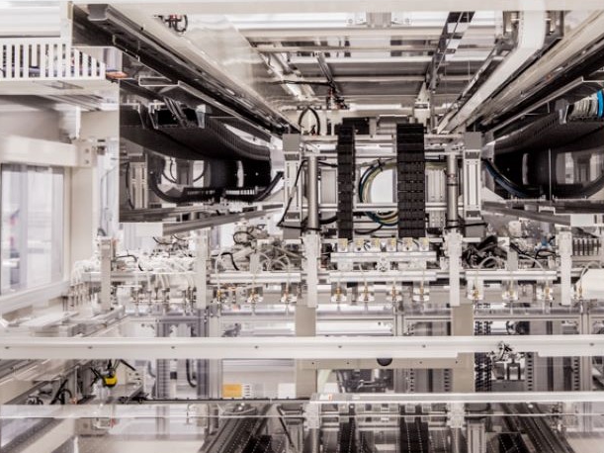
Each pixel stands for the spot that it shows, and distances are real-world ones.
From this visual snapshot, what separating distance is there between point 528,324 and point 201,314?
7.46 ft

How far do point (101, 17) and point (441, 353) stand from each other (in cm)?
160

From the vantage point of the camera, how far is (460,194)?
2.59m

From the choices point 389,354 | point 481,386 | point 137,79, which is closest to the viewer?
point 137,79

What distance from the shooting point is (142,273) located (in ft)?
9.23

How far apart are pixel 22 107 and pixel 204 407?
3.15 m

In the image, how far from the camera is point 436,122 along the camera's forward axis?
2.99 metres

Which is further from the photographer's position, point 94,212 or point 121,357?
point 94,212

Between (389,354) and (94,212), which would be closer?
(389,354)

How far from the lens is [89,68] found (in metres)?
1.88

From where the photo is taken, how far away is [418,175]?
2433 millimetres

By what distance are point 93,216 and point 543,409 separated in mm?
3370

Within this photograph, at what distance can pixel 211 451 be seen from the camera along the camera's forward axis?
1455mm

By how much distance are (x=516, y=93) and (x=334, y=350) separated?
3.48 feet

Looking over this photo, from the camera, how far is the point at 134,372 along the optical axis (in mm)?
3788

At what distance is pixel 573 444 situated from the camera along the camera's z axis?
1386 millimetres

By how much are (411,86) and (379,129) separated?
1.48ft

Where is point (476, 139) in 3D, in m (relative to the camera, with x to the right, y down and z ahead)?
(0.67, -0.33, 2.46)

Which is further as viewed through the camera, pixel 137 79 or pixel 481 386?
pixel 481 386

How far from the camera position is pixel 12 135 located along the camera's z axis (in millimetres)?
3666

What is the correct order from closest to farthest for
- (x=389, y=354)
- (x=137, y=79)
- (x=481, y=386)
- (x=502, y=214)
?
1. (x=137, y=79)
2. (x=389, y=354)
3. (x=502, y=214)
4. (x=481, y=386)

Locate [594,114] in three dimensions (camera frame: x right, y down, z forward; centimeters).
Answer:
(97, -37, 211)

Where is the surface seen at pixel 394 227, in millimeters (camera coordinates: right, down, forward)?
(425, 7, 2938)
